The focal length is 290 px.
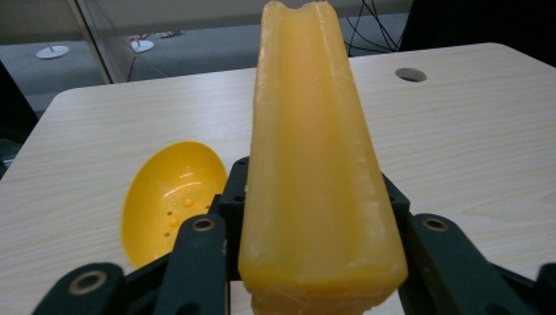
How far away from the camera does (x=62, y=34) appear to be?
4.223ft

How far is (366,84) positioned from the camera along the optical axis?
452 mm

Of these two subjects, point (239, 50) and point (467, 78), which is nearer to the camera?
point (467, 78)

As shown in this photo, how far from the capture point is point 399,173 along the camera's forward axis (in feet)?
1.021

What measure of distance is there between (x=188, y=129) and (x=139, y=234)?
0.583ft

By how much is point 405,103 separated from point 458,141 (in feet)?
0.309

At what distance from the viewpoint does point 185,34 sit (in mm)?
2068

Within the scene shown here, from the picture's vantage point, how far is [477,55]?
557mm

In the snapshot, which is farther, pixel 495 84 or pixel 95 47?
pixel 95 47

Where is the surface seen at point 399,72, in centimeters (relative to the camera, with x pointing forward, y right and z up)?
(48.7, 20.8, 14.6)

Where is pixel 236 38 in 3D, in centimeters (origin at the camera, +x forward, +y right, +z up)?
(204.8, -29.9, 85.8)

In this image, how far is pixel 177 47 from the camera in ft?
6.244

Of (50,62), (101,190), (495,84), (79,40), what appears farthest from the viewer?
(50,62)

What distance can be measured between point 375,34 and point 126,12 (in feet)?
4.864

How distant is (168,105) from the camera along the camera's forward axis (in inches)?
15.38

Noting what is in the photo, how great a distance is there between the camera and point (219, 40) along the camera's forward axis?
202.5 cm

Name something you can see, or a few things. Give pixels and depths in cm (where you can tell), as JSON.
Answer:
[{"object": "long orange-yellow bar", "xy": [315, 171]}, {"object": "yellow oval dish", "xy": [173, 193], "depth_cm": 24.7}]

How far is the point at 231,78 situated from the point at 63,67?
1791 millimetres
